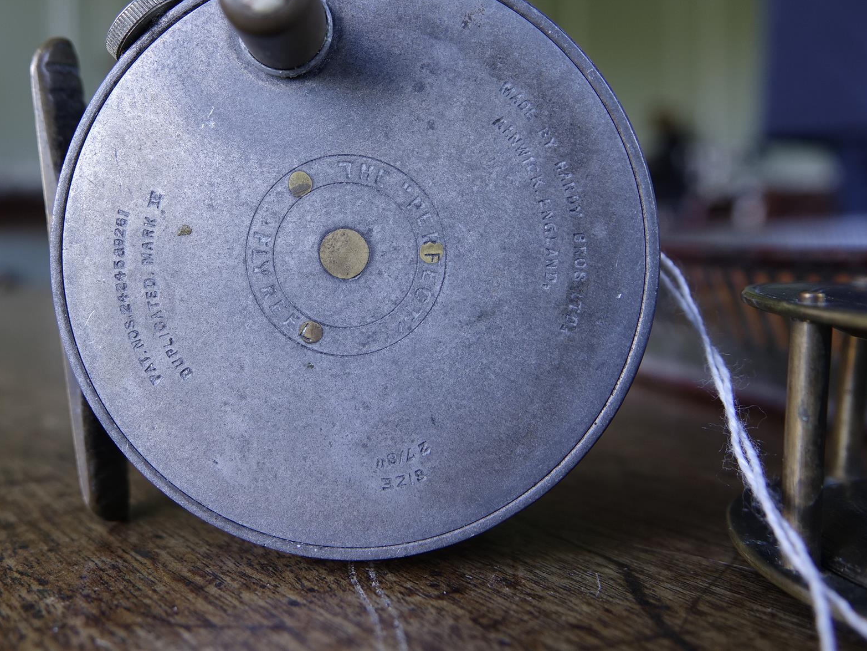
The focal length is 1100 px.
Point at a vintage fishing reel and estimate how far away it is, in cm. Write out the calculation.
Location: (342, 248)
Opposite edges: (37, 69), (616, 408)
Apparent size = √((616 - 37)² + (408 - 69)²) = 671 px
True size ≈ 8.1 cm
Distance = focal length · true size / apparent size = 1100 · 8.1 / 671 = 13.3 cm
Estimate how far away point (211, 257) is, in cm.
13.4
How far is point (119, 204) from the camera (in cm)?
13.6
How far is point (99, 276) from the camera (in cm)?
13.7
